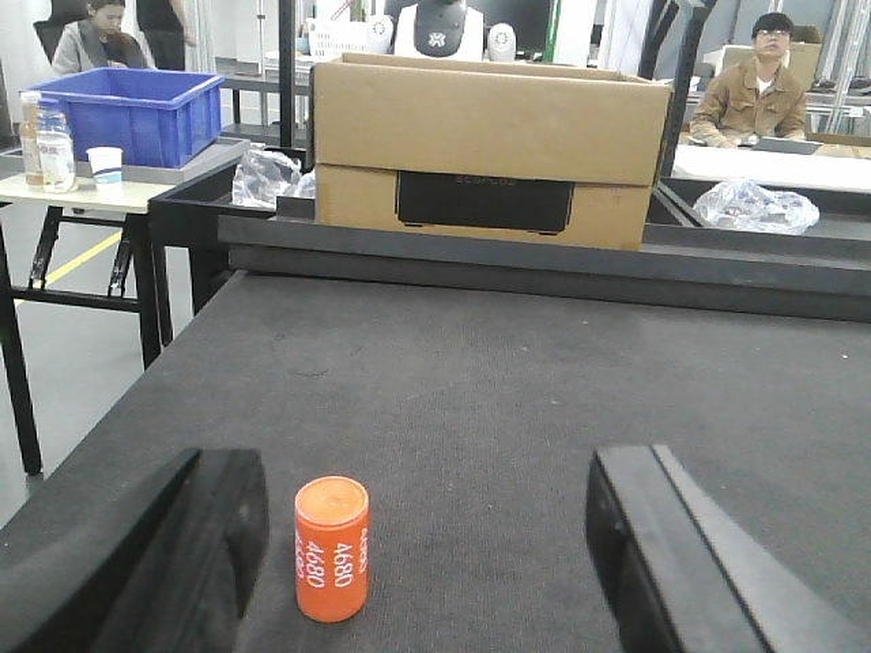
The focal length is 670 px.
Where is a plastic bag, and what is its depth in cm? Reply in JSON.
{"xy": [736, 204], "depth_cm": 151.8}
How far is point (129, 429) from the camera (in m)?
0.588
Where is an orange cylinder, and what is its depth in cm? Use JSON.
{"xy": [331, 504], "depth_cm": 40.2}
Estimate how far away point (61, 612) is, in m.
0.070
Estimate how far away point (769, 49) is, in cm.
257.8
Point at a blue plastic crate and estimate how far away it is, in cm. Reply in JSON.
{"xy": [155, 114], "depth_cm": 133.4}
